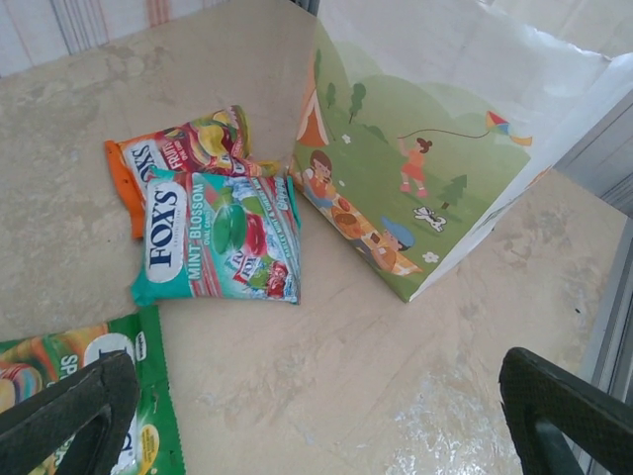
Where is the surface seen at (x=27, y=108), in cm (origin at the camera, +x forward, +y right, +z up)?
(43.4, -32.5, 14.4)

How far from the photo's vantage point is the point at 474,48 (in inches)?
8.28

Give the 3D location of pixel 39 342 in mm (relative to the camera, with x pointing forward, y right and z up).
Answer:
(284, -204, -80)

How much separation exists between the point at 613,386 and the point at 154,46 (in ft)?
2.29

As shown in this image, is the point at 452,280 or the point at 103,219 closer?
the point at 103,219

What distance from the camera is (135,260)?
36.1 centimetres

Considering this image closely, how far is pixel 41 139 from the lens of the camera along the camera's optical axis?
41.5cm

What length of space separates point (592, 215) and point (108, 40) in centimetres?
71.8

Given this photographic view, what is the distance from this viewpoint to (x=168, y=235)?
1.112ft

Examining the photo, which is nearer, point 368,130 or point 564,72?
point 564,72

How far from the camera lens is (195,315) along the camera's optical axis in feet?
1.13

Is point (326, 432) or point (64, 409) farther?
point (326, 432)

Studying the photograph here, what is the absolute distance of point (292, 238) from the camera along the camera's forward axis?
37.4cm

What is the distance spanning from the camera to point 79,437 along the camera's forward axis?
0.267 feet

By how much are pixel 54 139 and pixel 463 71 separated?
0.42 m

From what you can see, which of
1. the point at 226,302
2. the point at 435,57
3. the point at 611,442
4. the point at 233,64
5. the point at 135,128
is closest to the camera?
the point at 611,442

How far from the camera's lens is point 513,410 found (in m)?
0.09

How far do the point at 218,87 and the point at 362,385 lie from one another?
41.6cm

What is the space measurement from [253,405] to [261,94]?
1.305 feet

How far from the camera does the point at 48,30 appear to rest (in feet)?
1.52

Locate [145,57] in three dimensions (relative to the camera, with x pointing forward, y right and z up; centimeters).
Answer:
(52.5, -22.9, 24.3)

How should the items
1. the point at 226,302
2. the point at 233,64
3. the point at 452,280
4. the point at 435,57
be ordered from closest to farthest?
the point at 435,57 < the point at 226,302 < the point at 452,280 < the point at 233,64

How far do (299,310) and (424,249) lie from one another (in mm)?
129
